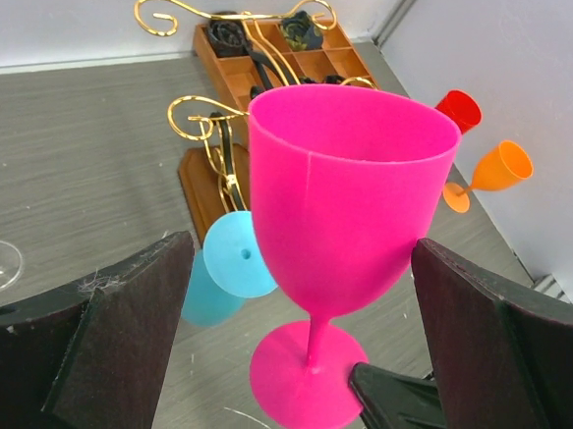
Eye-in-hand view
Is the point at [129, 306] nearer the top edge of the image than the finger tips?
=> no
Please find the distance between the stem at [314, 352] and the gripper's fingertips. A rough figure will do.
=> 0.10 m
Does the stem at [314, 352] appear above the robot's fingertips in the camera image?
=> no
